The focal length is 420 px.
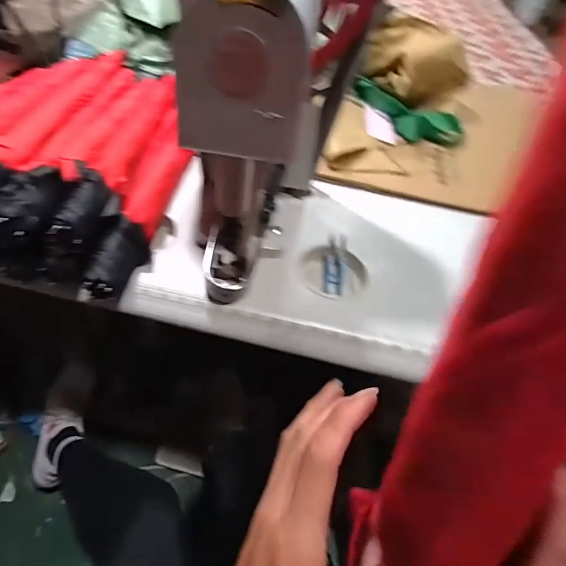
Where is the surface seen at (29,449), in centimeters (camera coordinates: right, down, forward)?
(-64.7, 41.9, 103.8)

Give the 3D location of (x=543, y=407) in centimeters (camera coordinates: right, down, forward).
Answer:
(9.3, 4.3, 17.4)

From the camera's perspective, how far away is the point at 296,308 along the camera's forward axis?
58.2 centimetres

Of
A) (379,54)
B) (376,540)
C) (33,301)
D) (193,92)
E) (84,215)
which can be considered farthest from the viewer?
(33,301)

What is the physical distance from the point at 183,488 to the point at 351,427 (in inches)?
37.09

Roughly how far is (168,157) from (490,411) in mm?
597

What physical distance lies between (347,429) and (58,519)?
1.044 m

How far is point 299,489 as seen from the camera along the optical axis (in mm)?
232

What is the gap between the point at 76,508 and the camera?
892mm

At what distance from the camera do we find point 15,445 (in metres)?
1.028

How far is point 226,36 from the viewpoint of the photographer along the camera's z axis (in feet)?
1.013

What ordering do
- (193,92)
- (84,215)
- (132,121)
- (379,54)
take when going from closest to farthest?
(193,92) < (84,215) < (132,121) < (379,54)

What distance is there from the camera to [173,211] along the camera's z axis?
650mm

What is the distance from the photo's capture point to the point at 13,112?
613mm

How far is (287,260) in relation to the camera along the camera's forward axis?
62.1 centimetres

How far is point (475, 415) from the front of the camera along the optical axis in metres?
0.188

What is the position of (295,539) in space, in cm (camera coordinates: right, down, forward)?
(0.4, 12.2, 22.2)

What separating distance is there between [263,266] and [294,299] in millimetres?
66

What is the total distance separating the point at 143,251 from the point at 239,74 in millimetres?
320

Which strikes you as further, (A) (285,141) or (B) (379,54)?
(B) (379,54)

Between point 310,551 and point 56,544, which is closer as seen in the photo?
point 310,551

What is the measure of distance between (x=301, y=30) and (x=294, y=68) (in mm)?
29

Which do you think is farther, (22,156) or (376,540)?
(22,156)
